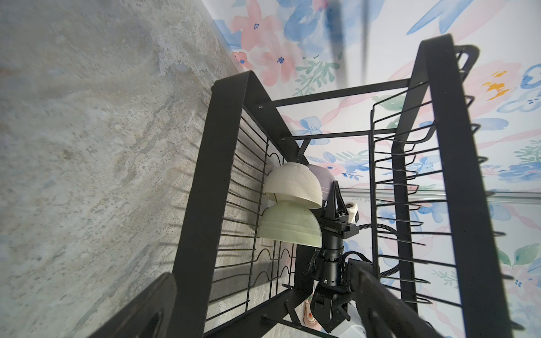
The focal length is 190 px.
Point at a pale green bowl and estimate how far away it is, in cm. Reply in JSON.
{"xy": [288, 225], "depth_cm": 28.7}
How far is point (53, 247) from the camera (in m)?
0.122
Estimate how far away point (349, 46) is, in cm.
30.2
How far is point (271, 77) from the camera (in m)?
0.372
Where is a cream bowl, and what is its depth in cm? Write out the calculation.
Pixel: (292, 184)
Opposite edges: (265, 178), (321, 189)
Apparent span = sqrt((321 - 265)^2 + (189 - 178)^2) = 57 px
Real span ≈ 9.7 cm
Depth = focal length * real span / apparent span = 190 * 9.7 / 57 = 32.3 cm
